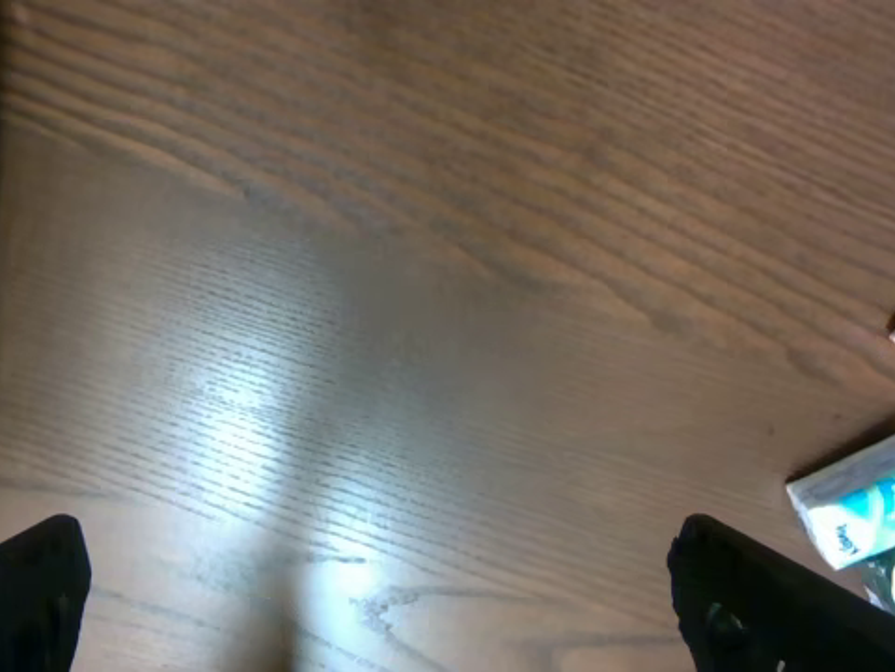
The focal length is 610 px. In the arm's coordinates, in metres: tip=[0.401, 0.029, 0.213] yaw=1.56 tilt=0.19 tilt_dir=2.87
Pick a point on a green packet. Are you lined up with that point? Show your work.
Green packet: at (881, 497)
Spot straight below the gripper: (348, 289)
Gap right in the image ≈ 0.287 m
Gap up in the image ≈ -0.110 m
Image right, in the arm's axes = (cos(yaw), sin(yaw)) = (cos(1.56), sin(1.56)) = (0.011, 1.000)
Image up, in the arm's axes = (-sin(yaw), cos(yaw)) = (-1.000, 0.011)
Move = gap right · image right + gap up · image up = 0.287 · (0.011, 1.000) + (-0.110) · (-1.000, 0.011) = (0.113, 0.286) m
New position = tip + move = (0.401, 0.029) + (0.113, 0.286) = (0.514, 0.315) m
Length of the move = √(0.113² + 0.286²) = 0.308 m
Lined up (within 0.02 m)? 0.308 ≥ 0.02, so no
